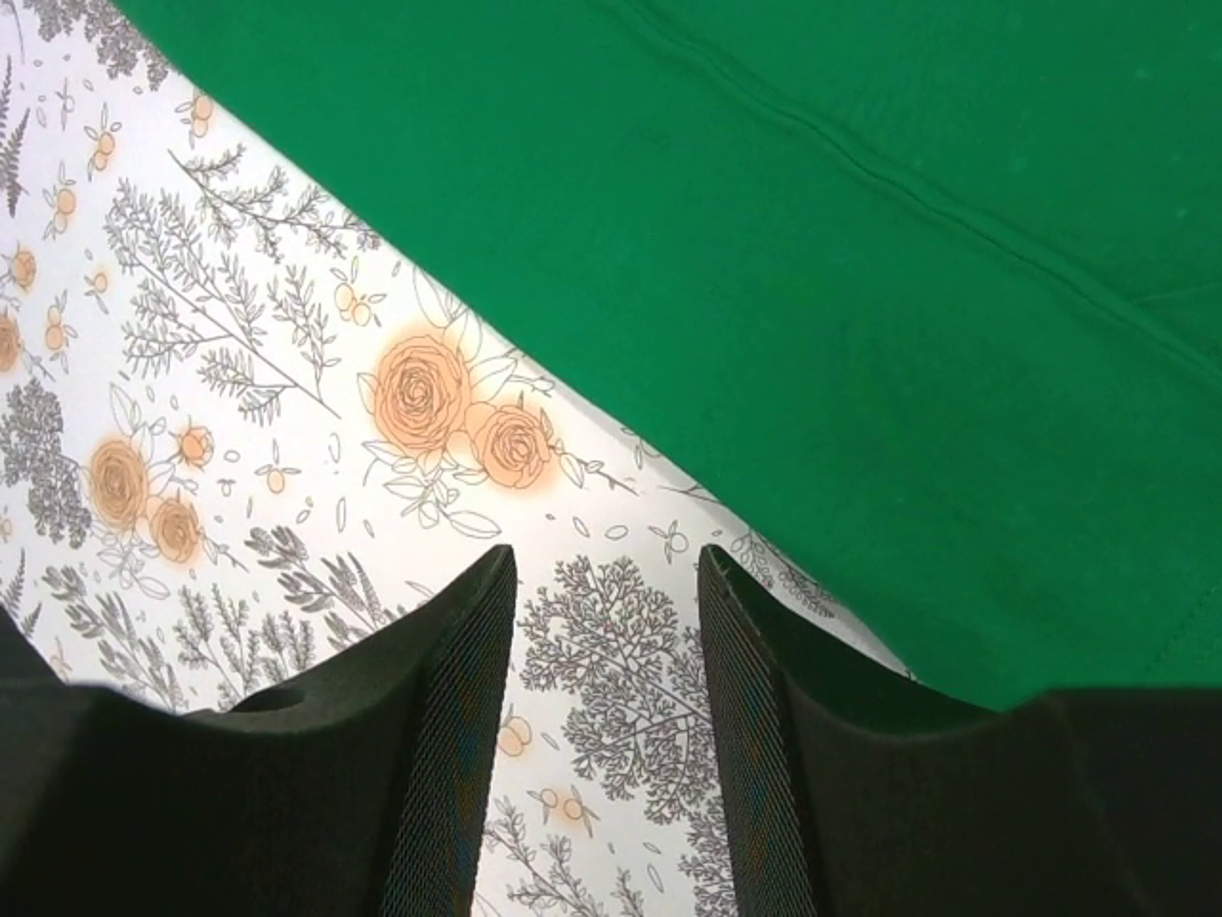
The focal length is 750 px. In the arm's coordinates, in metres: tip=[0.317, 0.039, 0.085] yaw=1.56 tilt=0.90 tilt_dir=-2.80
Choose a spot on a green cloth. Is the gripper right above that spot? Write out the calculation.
Green cloth: at (875, 256)
Spot straight below the gripper: (711, 523)
Gap right in the picture ~ 0.045 m
Gap up in the picture ~ 0.069 m
Picture right, in the arm's axes = (cos(yaw), sin(yaw)) = (cos(1.56), sin(1.56)) = (0.011, 1.000)
Picture up, in the arm's axes = (-sin(yaw), cos(yaw)) = (-1.000, 0.011)
Move = gap right * picture right + gap up * picture up = 0.045 * (0.011, 1.000) + 0.069 * (-1.000, 0.011) = (-0.069, 0.046) m
Goal = tip + move = (0.317, 0.039) + (-0.069, 0.046) = (0.248, 0.085) m
Distance to move = sqrt((-0.069)**2 + 0.046**2) = 0.083 m
Lined up (within 0.02 m)? 0.083 >= 0.02, so no
